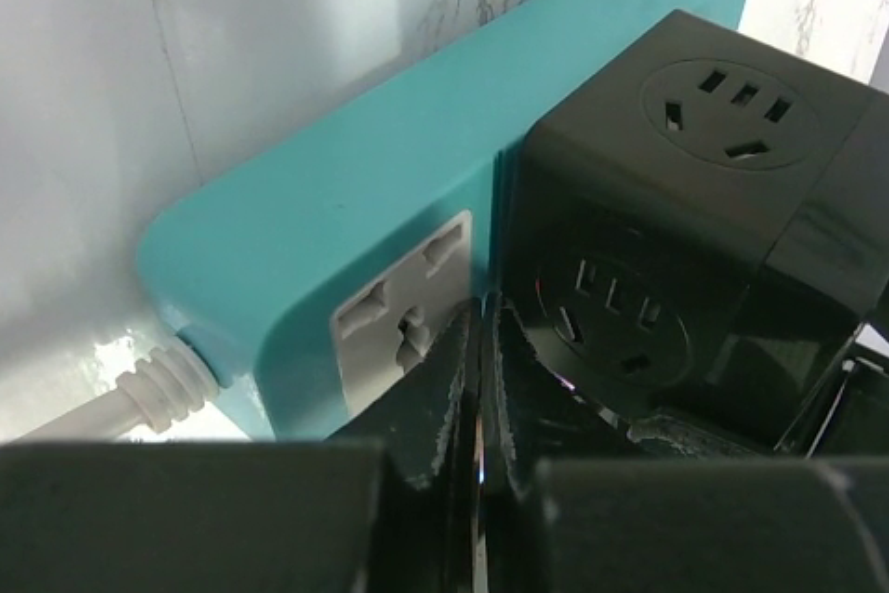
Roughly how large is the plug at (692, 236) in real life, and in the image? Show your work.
True size: about 7.6 cm
Endpoints: (608, 405), (784, 54)
Apparent size = sqrt((784 - 608)^2 + (405 - 54)^2) = 393 px
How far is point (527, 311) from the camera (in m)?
0.147
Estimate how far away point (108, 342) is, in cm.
12.5
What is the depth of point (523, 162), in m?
0.130
